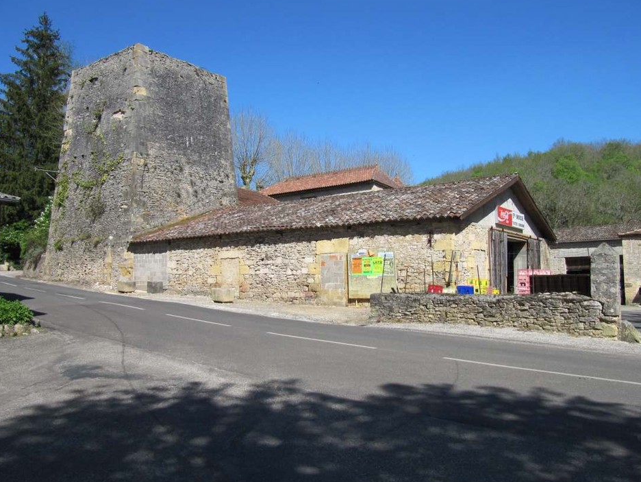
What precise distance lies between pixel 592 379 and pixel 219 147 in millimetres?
27310

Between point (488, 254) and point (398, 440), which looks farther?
point (488, 254)

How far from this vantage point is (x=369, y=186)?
1403 inches

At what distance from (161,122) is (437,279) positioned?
18570 millimetres

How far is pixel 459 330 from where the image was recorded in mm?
12892

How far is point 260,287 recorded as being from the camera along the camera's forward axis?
21.0m

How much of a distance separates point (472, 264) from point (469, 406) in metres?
12.6

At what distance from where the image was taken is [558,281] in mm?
16256

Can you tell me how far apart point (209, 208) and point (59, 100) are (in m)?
18.8

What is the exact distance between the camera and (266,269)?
20920mm

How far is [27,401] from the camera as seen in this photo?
18.5ft

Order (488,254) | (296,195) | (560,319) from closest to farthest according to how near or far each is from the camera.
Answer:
(560,319)
(488,254)
(296,195)

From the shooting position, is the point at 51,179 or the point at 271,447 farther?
the point at 51,179

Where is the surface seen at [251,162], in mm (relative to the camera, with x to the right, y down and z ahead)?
(-6045, -6929, 44306)

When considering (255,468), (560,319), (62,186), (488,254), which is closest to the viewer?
(255,468)

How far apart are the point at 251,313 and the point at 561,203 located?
41290mm

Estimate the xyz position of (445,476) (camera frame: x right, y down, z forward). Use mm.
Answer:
(892, 1679, 3611)

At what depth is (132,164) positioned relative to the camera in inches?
1044

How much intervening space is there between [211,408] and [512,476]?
2.94 m

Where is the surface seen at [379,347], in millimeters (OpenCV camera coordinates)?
(1084, 1973, 9334)

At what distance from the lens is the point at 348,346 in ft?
30.8

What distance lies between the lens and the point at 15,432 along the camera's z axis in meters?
4.60

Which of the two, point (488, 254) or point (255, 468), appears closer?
point (255, 468)
